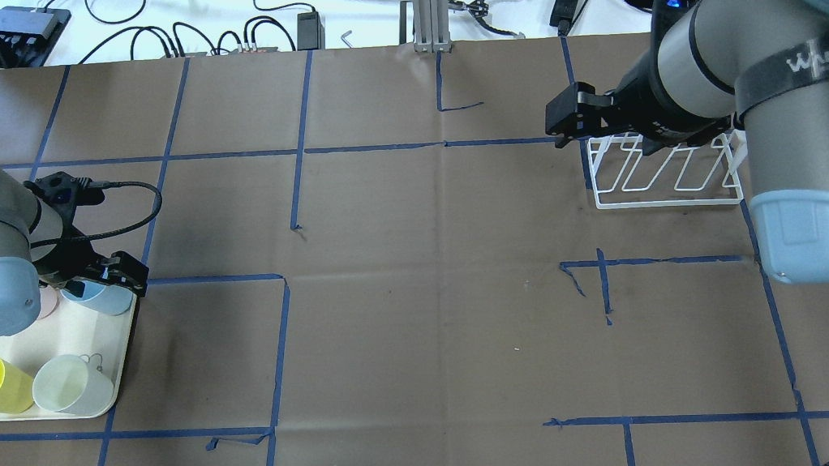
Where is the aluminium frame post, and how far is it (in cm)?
(431, 4), 97.0 cm
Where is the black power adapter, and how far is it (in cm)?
(311, 35), 119.5 cm
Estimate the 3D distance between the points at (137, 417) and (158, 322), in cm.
14.6
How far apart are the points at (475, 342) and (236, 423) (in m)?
0.360
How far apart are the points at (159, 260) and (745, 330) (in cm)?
90.6
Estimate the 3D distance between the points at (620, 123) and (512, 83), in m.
0.592
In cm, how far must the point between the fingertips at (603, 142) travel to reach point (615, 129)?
8.7
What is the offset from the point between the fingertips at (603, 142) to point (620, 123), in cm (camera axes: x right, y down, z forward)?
-1.2, 0.5, -8.8
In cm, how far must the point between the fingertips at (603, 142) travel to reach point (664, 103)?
16.2
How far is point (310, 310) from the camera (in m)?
0.869
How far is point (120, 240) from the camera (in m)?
0.941
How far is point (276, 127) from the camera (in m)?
1.025
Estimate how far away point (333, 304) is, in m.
0.872
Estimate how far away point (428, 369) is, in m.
0.824
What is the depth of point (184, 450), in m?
0.794
